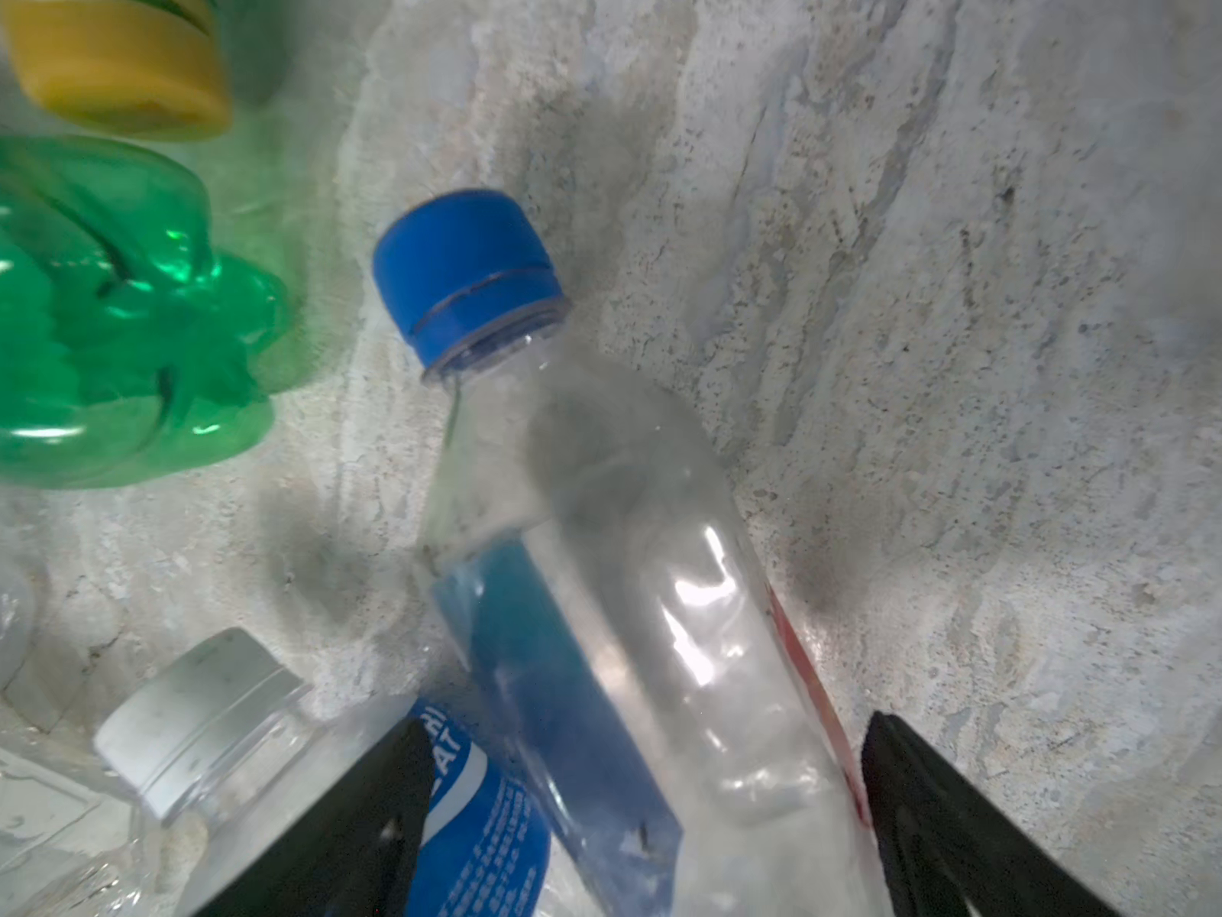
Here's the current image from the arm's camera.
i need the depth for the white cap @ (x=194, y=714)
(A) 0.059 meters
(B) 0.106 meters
B
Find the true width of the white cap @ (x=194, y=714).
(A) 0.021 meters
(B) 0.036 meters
A
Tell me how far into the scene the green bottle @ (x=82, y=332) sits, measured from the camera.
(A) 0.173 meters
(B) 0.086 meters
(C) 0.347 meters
B
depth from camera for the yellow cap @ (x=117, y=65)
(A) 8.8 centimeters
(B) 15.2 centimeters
A
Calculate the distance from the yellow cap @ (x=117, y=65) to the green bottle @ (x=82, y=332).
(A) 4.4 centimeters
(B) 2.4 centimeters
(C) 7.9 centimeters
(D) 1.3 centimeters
A
